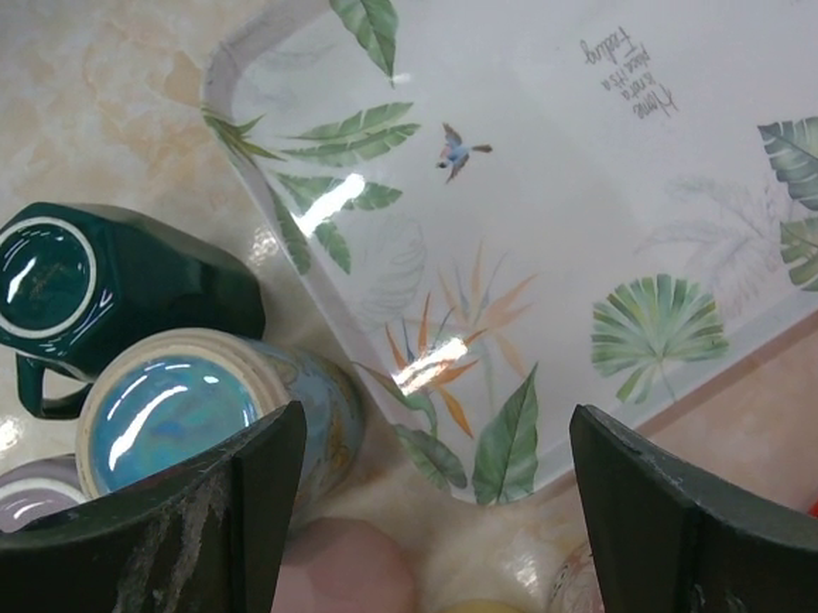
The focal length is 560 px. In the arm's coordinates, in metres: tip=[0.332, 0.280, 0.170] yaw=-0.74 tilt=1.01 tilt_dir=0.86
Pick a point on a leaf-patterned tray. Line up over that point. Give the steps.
Leaf-patterned tray: pixel (541, 205)
Spot straight below the gripper: (455, 420)
Error right in the picture ≈ 0.046 m
Error up in the picture ≈ 0.117 m
Picture right, in the arm's axes = (cos(yaw), sin(yaw)) = (cos(-0.74), sin(-0.74)) = (0.738, -0.674)
Picture up, in the arm's axes = (-sin(yaw), cos(yaw)) = (0.674, 0.738)
Move = error right × picture right + error up × picture up = 0.046 × (0.738, -0.674) + 0.117 × (0.674, 0.738) = (0.113, 0.055) m
Goal = tip + move = (0.332, 0.280) + (0.113, 0.055) = (0.445, 0.335) m
Distance to move = √(0.113² + 0.055²) = 0.126 m
Lined up before moving (within 0.02 m)? 0.126 ≥ 0.02, so no
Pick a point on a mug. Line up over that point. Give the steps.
Mug: pixel (99, 278)
Spot straight below the gripper: (455, 420)
Error right in the picture ≈ -0.130 m
Error up in the picture ≈ 0.052 m
Picture right, in the arm's axes = (cos(yaw), sin(yaw)) = (cos(-0.74), sin(-0.74)) = (0.738, -0.674)
Picture up, in the arm's axes = (-sin(yaw), cos(yaw)) = (0.674, 0.738)
Move = error right × picture right + error up × picture up = -0.130 × (0.738, -0.674) + 0.052 × (0.674, 0.738) = (-0.061, 0.126) m
Goal = tip + move = (0.332, 0.280) + (-0.061, 0.126) = (0.271, 0.406) m
Distance to move = √((-0.061)² + 0.126²) = 0.140 m
Lined up before moving (within 0.02 m)? 0.140 ≥ 0.02, so no
